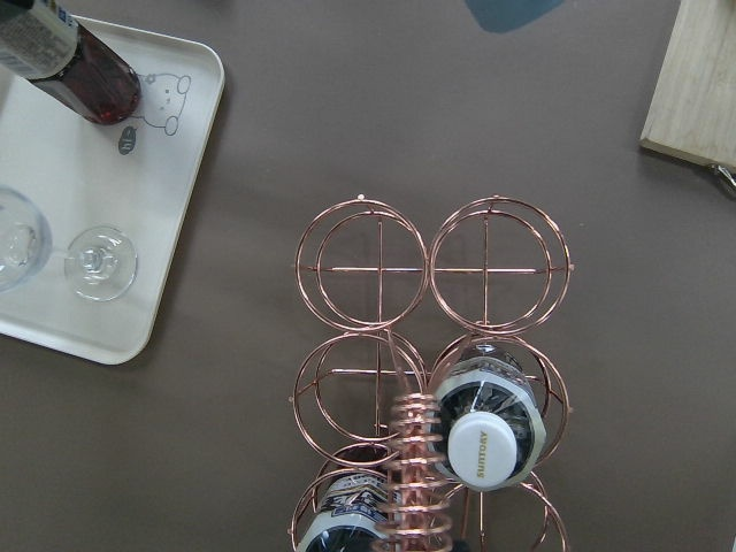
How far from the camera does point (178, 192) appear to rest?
48.3 centimetres

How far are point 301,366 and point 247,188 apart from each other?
0.167 metres

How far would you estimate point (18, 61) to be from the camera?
1.231 ft

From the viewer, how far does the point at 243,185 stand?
1.583 ft

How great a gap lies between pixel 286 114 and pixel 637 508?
0.452 metres

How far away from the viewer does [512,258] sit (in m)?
0.463

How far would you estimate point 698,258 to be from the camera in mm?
454

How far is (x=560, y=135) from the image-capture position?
1.542 feet

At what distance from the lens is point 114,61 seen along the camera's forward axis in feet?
1.472

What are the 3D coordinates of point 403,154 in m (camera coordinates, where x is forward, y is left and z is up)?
(0.477, -0.031, 0.111)

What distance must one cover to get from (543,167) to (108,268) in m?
0.396

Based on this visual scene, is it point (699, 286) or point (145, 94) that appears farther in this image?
point (145, 94)

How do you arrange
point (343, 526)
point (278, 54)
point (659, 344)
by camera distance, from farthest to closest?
point (278, 54) → point (659, 344) → point (343, 526)

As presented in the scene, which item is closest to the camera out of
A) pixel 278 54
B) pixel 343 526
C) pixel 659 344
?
pixel 343 526

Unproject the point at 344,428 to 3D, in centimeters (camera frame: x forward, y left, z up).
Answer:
(45.8, 2.1, -12.8)

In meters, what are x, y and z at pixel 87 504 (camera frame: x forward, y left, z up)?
(0.463, 0.244, -0.196)

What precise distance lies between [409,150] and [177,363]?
27.9 centimetres

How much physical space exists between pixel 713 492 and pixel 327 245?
0.382 m

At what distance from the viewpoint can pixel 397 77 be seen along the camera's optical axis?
1.587 ft

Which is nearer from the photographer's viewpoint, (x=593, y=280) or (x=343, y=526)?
(x=343, y=526)

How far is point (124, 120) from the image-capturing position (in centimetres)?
49.2

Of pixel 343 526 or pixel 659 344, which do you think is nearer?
pixel 343 526

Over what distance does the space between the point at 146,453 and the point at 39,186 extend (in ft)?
0.861
